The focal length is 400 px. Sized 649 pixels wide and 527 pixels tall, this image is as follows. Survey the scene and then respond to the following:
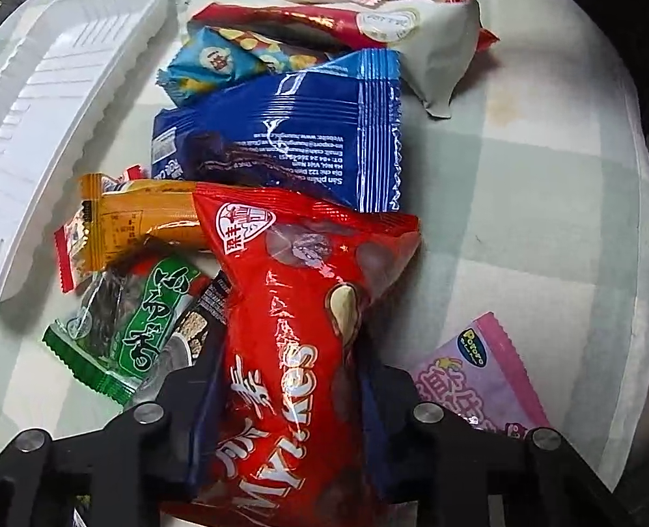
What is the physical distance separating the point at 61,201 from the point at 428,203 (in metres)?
0.210

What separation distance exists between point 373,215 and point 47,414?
0.203 m

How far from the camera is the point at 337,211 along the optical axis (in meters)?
0.124

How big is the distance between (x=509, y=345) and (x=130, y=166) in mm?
196

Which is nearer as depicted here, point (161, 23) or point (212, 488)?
point (212, 488)

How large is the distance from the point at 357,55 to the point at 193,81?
6.7 centimetres

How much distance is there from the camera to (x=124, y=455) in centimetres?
6.2

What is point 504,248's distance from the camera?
14.3cm

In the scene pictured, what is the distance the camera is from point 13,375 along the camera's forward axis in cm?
18.8

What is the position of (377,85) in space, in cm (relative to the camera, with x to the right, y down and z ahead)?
(1.9, -5.9, 12.5)

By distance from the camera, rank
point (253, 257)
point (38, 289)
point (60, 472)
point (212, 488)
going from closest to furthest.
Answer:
point (60, 472)
point (212, 488)
point (253, 257)
point (38, 289)

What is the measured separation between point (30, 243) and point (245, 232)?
169 millimetres

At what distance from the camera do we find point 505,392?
0.395ft

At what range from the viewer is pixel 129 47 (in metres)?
0.211

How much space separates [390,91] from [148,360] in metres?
0.141

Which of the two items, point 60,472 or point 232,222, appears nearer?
point 60,472

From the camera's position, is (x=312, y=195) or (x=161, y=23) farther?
(x=161, y=23)

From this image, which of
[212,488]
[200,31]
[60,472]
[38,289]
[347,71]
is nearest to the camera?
[60,472]

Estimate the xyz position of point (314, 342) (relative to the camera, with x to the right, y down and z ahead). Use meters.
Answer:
(-0.002, 0.019, 0.094)

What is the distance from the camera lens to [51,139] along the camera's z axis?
0.762ft

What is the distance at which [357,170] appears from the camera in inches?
4.87

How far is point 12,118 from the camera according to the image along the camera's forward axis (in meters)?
0.262

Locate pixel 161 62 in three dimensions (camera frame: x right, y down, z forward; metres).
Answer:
(-0.105, -0.131, 0.223)
